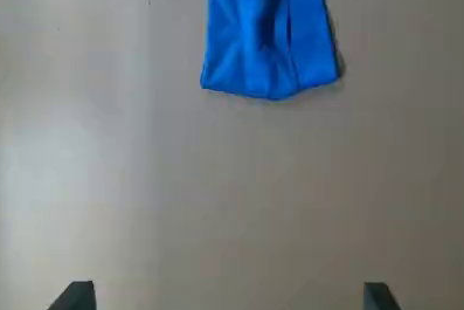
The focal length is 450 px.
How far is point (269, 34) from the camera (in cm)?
52.8
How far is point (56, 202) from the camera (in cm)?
59.7
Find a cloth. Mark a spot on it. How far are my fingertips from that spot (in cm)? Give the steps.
Where the fingertips would meet: pixel (232, 287), depth ≈ 15.6 cm
Cloth: pixel (270, 45), depth ≈ 53.2 cm
Ahead = object depth - fingertip depth = 53.2 - 15.6 = 37.6 cm
Right of the fingertips ≈ 2.4 cm
Down from the fingertips ≈ -15.2 cm
Total distance = √(ahead² + right² + down²) = √(37.6² + 2.4² + (-15.2)²) = 40.6 cm
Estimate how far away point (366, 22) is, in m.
0.540
